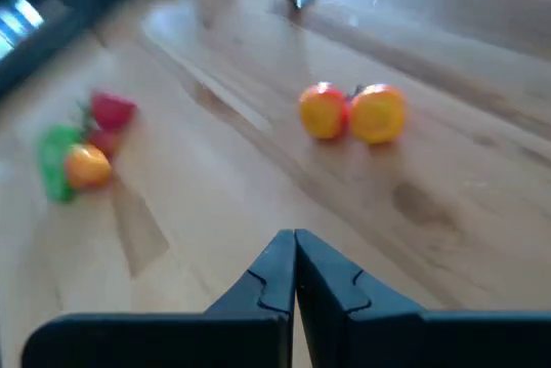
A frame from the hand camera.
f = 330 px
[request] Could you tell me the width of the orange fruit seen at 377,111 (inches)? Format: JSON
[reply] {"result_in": 1.1}
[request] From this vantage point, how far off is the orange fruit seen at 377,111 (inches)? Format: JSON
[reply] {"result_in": 6.8}
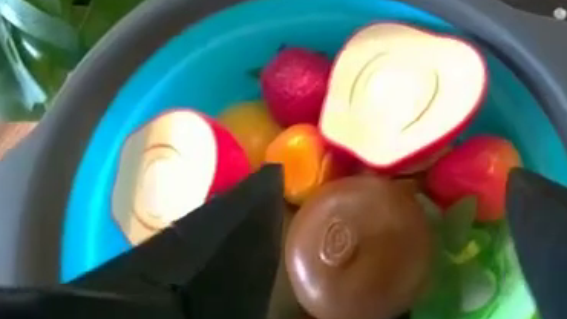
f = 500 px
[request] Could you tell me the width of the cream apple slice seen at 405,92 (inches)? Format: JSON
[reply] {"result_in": 2.1}
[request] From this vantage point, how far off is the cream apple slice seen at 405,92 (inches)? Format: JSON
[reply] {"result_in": 6.9}
